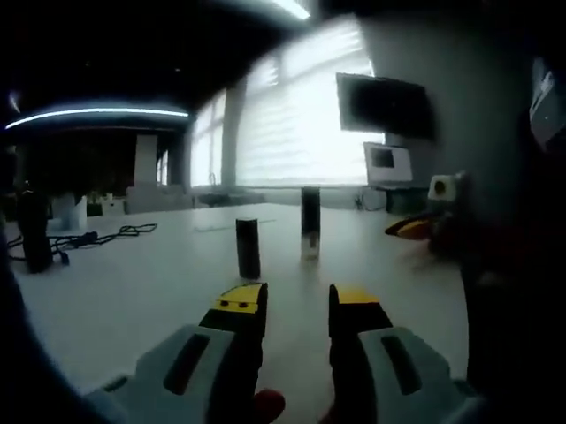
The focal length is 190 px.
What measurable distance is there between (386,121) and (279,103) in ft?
4.42

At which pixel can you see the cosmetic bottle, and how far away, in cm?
(309, 223), 30.3 cm

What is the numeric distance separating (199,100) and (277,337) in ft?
15.65

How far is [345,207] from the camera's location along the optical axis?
1405 millimetres

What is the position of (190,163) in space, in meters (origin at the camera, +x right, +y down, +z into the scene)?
(-2.275, -0.991, 3.812)

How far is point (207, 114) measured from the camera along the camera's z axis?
10.524 ft

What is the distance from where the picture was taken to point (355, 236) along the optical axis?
1.489 feet

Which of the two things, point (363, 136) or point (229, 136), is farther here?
point (229, 136)

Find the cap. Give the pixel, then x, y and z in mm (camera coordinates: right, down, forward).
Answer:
(248,247), at (-52, 52, 230)

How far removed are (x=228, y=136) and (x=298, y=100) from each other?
4.537 ft

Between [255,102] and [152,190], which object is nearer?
[152,190]

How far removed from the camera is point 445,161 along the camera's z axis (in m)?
0.84

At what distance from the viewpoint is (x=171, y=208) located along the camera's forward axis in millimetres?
1193

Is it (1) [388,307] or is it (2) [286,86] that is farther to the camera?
(2) [286,86]

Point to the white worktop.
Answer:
(133, 291)

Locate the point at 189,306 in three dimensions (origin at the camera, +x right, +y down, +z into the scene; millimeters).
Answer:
(-105, 105, 157)

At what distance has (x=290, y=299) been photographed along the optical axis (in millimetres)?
187

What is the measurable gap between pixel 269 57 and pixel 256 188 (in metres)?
1.83

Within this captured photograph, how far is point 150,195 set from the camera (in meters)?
1.06

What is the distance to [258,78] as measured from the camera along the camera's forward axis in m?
2.09
